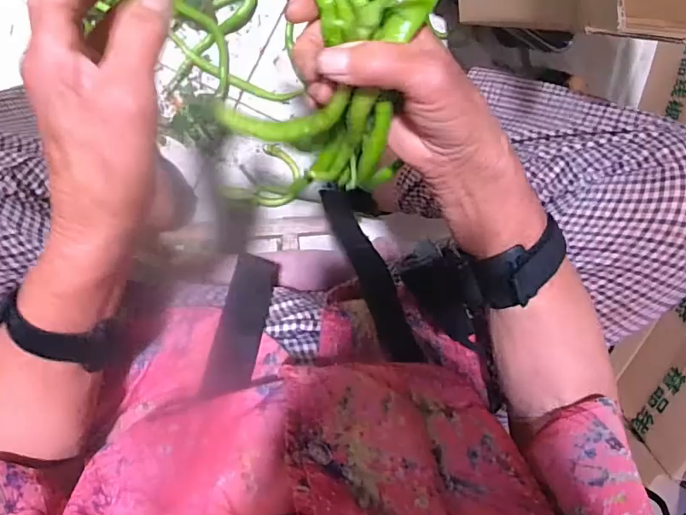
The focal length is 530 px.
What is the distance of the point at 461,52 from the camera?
2.139 feet

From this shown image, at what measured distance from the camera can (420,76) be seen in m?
0.243

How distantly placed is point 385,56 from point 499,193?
10.8 centimetres

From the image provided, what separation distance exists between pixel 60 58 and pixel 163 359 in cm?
24.6

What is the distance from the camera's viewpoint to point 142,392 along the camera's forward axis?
14.15 inches

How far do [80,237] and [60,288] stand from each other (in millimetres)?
32

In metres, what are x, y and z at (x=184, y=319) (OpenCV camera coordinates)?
(-0.118, 0.049, 0.387)

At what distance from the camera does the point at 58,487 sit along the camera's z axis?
10.01 inches

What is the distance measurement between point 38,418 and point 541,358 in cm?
30.7

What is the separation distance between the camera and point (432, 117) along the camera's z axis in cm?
26.1

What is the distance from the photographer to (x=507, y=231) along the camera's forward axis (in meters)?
0.304

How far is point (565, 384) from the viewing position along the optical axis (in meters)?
0.323

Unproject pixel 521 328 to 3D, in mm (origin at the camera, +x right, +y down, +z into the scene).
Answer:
(117, 48, 323)

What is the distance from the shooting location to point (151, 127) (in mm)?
199

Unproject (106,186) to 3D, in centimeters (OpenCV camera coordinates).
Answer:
(-9.7, -2.8, 19.9)

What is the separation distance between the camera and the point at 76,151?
0.623ft
